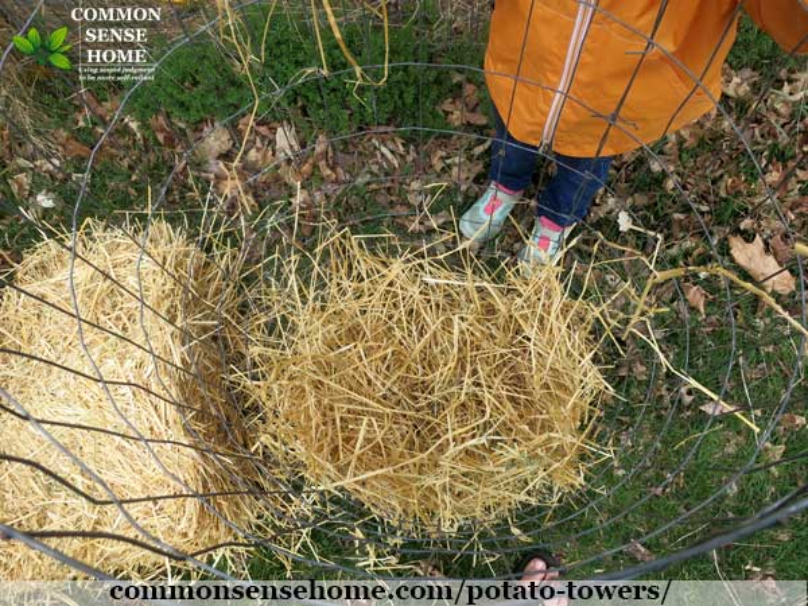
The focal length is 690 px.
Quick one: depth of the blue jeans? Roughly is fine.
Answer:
Approximately 1.3 m.
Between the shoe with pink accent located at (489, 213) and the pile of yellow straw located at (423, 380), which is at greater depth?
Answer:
The shoe with pink accent is deeper.
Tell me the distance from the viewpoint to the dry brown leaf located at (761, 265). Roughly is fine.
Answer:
Close to 1.4 m.
